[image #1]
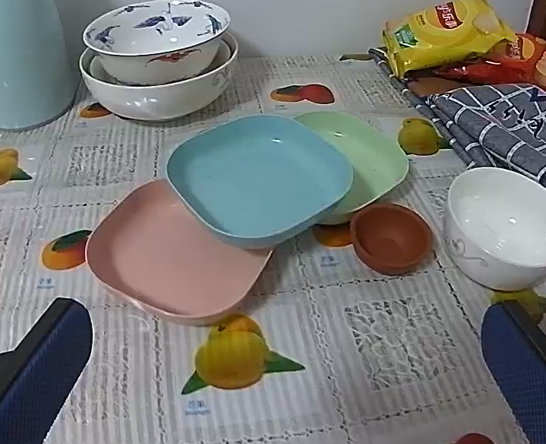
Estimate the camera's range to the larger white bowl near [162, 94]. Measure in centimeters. 47.1 cm
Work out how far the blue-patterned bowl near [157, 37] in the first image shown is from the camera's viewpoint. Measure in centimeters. 58.3 cm
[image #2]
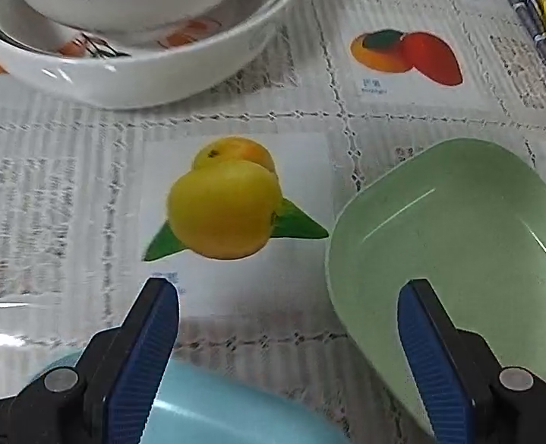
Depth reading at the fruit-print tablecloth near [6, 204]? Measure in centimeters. 20.9 cm
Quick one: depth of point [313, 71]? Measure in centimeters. 27.3 cm
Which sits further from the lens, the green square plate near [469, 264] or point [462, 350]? the green square plate near [469, 264]
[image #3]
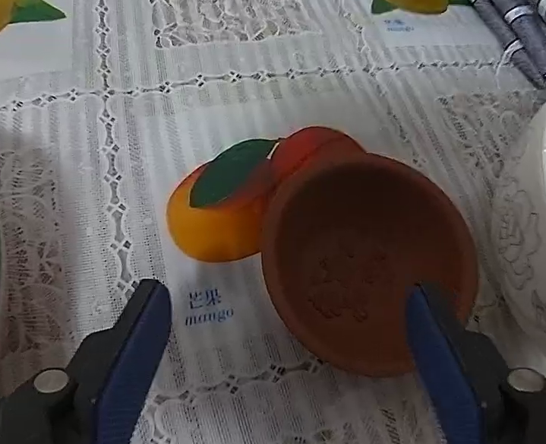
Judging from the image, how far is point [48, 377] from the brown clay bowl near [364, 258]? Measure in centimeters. 10.3 cm
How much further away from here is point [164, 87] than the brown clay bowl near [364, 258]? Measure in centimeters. 3.4 cm
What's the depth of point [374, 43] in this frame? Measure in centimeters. 21.6 cm
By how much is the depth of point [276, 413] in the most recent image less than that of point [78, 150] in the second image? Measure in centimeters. 8.6 cm
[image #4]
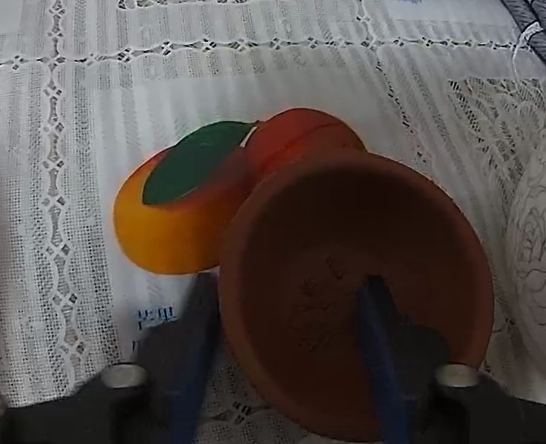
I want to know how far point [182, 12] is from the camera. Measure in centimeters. 15.8 cm
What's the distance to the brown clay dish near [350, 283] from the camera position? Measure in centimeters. 11.7 cm
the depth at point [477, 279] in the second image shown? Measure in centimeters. 22.9 cm
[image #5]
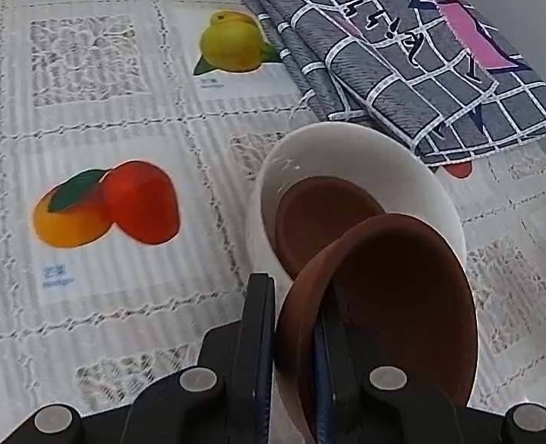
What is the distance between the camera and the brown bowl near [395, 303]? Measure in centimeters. 14.0 cm
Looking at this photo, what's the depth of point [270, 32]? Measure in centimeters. 35.0 cm
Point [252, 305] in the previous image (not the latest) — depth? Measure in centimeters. 10.1 cm
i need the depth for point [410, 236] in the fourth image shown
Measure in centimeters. 12.2 cm
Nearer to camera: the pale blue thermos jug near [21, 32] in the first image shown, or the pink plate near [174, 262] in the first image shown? the pink plate
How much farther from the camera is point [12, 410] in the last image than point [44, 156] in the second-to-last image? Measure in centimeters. 5.5 cm
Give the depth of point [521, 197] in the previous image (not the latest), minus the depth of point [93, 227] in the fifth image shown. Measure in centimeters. -11.5 cm
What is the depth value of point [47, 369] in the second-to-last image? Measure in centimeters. 11.1 cm
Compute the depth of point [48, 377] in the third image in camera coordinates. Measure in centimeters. 7.8 cm
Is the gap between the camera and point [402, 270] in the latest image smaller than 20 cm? yep
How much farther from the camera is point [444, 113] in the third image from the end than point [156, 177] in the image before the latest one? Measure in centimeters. 6.9 cm
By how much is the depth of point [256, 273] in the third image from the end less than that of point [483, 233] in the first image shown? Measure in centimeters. 25.0 cm
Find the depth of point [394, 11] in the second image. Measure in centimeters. 31.6 cm
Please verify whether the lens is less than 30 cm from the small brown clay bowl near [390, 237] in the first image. nope
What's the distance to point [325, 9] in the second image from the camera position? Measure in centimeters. 30.5 cm
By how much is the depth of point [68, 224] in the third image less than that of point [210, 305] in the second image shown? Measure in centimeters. 5.0 cm
